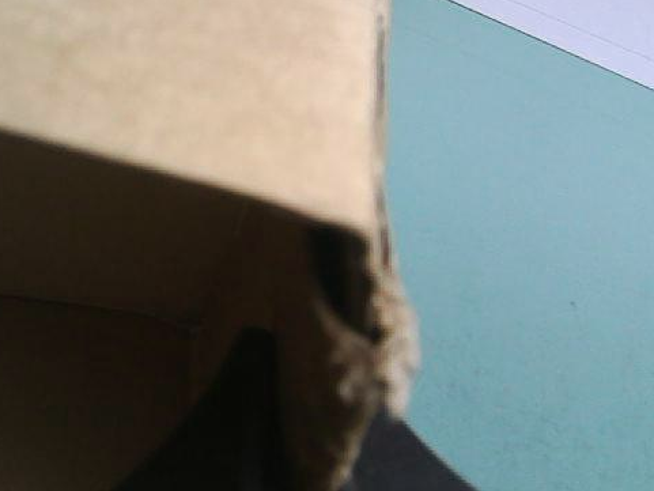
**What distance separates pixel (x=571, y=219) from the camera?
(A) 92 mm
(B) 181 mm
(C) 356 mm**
(C) 356 mm

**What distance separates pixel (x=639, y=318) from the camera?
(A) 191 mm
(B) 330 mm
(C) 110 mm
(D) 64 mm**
(B) 330 mm

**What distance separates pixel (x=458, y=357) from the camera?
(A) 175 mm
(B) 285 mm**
(B) 285 mm

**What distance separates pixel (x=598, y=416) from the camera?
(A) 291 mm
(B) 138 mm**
(A) 291 mm

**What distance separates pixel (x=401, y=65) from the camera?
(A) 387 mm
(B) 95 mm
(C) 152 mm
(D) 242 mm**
(A) 387 mm

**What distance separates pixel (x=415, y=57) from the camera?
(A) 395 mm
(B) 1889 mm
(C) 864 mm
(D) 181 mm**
(A) 395 mm

